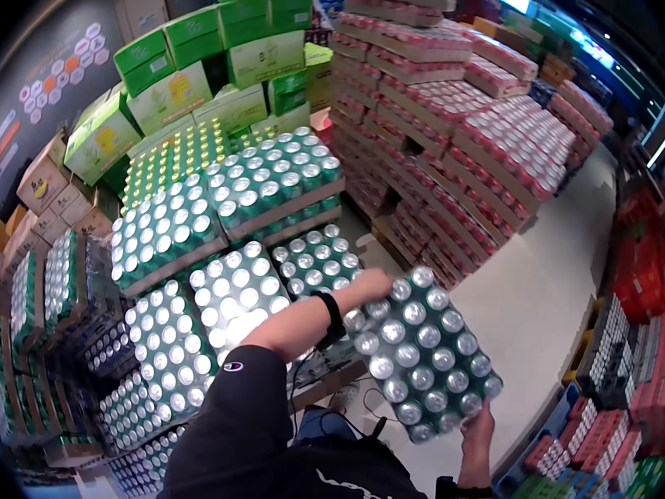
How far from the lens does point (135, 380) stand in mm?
735

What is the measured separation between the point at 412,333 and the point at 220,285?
0.535m

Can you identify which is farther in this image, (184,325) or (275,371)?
(184,325)

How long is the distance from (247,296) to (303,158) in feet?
1.469

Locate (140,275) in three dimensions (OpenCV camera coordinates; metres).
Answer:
(-0.580, 0.072, 0.613)

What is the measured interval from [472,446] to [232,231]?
2.636 ft

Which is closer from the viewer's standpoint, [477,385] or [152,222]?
[477,385]

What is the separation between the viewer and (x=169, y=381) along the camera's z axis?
1.778ft

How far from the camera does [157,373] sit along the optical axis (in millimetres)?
553

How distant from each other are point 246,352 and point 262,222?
510 millimetres

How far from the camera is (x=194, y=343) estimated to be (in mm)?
609

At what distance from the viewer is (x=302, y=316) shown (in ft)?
1.251

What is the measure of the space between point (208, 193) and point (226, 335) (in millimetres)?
427

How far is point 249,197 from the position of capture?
674 mm

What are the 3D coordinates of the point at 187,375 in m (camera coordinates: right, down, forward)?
(-0.398, 0.336, 0.552)

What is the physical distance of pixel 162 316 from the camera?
0.628 meters

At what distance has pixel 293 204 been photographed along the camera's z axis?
77.1cm

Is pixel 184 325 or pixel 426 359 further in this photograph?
pixel 184 325

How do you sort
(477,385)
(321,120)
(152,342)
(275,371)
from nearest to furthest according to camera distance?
(275,371) → (477,385) → (152,342) → (321,120)

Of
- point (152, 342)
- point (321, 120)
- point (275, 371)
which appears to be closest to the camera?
point (275, 371)

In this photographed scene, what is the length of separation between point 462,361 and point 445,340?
0.067 meters

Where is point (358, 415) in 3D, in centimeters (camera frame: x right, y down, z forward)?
(13.5, 89.7, 117.6)

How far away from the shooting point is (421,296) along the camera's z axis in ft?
1.904
